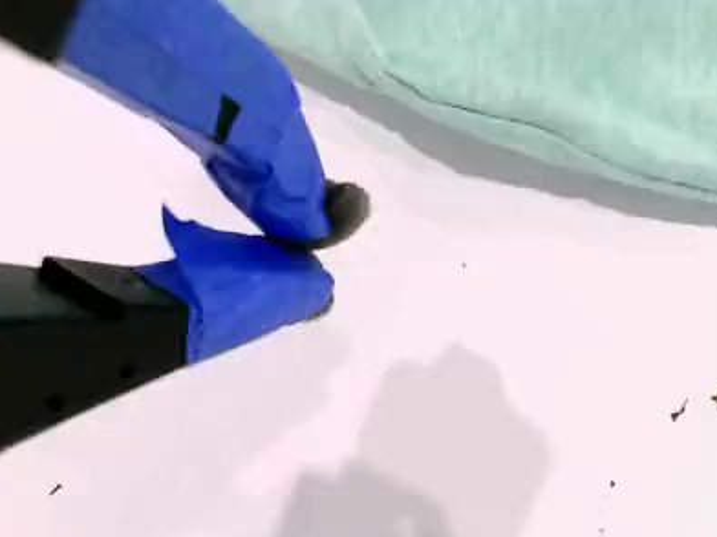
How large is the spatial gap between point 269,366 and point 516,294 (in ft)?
0.214

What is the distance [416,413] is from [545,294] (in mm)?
40

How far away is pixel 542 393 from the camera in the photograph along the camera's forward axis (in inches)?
6.13

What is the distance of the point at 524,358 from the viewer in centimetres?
16.0

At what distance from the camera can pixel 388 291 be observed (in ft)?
0.595

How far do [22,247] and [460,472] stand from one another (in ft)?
0.544

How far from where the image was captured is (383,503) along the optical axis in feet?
0.545

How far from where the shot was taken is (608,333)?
0.152m

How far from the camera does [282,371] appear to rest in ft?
0.624

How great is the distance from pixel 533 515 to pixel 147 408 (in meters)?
0.106

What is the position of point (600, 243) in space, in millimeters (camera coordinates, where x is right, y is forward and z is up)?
(49, 158, 5)

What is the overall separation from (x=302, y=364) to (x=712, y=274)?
0.093 m

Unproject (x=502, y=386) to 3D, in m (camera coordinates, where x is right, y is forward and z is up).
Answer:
(0.030, 0.161, -0.027)

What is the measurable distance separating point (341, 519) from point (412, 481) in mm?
19

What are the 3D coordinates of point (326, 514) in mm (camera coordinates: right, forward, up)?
(-7, 172, -60)

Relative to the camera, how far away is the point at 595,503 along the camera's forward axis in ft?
0.474

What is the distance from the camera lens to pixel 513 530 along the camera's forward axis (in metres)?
0.150

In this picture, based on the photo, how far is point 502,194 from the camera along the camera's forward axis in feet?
0.571
